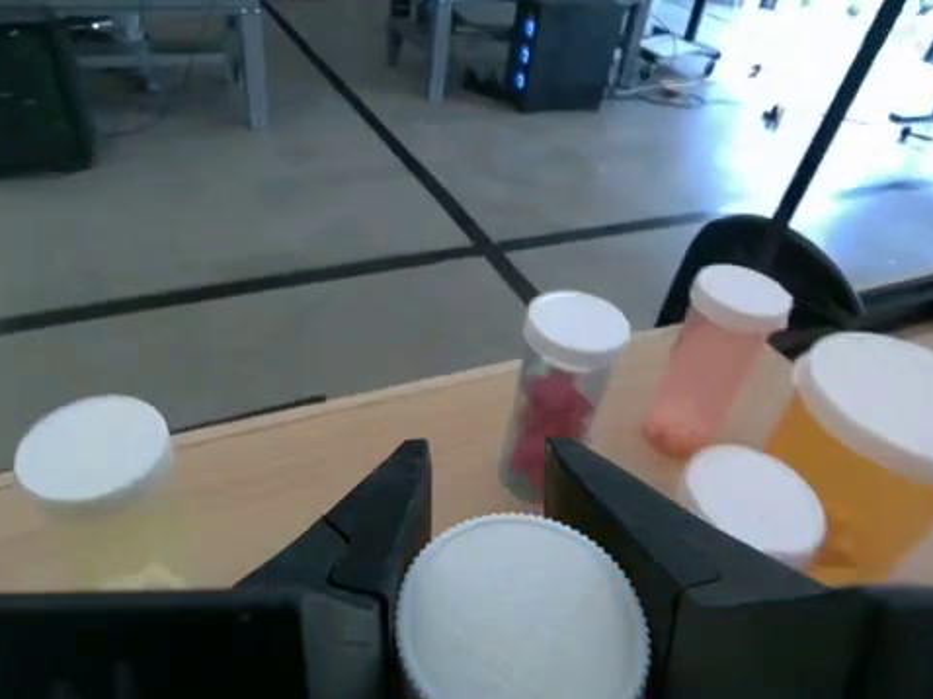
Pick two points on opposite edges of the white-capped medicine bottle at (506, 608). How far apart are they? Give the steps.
Actual size ≈ 2.5 cm
Edges: (399, 608), (643, 608)
Size in pixels = 643 - 399 = 244 px
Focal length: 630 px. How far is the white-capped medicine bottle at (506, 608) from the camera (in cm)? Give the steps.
Depth = focal length · actual size / size in pixels = 630 · 2.5 / 244 = 6.5 cm
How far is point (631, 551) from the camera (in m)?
0.07
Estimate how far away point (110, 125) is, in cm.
255.6
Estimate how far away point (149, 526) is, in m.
0.13
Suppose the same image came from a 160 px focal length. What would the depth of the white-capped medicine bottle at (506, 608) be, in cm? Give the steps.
Depth = focal length · actual size / size in pixels = 160 · 2.5 / 244 = 1.6 cm
